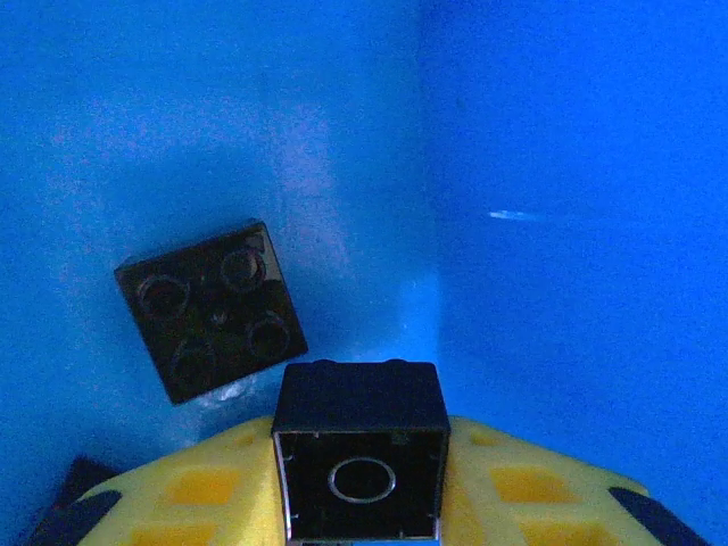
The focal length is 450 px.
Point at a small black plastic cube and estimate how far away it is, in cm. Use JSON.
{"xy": [211, 306], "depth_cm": 9.5}
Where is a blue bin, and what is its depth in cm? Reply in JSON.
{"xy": [407, 116], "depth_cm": 12.1}
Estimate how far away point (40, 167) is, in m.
0.096
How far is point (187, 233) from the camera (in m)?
0.108
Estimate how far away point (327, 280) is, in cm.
12.1
